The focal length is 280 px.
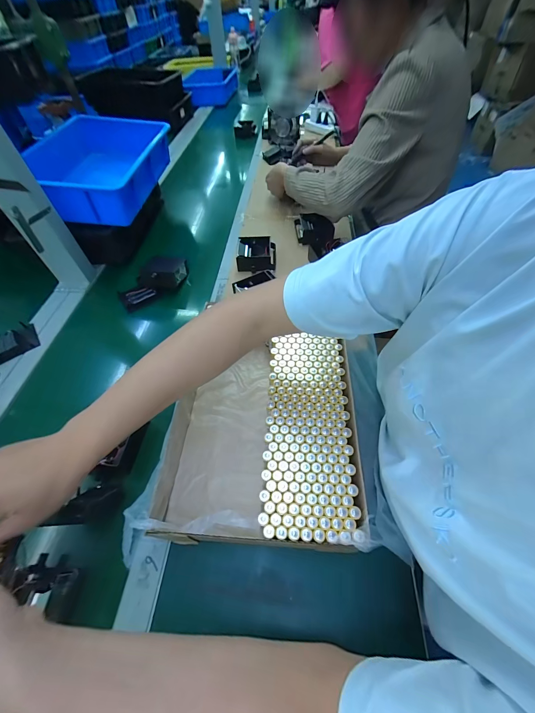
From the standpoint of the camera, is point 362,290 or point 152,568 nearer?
point 362,290

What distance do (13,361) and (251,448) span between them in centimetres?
51.1

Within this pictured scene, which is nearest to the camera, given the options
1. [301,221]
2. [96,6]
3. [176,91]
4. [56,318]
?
[56,318]

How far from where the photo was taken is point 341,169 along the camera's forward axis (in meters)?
0.60

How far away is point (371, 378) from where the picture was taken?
47.1 centimetres

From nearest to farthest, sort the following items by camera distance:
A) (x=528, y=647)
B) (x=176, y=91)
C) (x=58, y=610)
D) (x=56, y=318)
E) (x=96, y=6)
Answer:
(x=528, y=647), (x=58, y=610), (x=56, y=318), (x=176, y=91), (x=96, y=6)

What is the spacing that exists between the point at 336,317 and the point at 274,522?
242mm

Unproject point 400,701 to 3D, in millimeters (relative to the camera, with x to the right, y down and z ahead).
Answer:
(92, 238, 196)

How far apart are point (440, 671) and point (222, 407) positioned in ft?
1.17

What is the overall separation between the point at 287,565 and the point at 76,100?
1.83 metres

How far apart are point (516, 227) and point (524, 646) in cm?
25.3

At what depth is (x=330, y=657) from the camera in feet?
0.87

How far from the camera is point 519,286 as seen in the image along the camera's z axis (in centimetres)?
19.0

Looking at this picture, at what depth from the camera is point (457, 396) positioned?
0.23m

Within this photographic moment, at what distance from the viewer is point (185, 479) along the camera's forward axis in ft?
1.33

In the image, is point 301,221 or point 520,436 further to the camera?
point 301,221

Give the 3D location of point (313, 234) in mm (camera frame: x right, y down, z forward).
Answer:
(115, -304, 708)

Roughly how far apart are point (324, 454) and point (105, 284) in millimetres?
731

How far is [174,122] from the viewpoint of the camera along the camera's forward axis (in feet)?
4.17

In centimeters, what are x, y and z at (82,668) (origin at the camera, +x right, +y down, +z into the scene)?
(-13.7, 23.1, 21.0)

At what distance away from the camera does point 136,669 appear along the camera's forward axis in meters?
0.22

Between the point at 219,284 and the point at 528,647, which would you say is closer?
the point at 528,647

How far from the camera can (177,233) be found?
981 mm
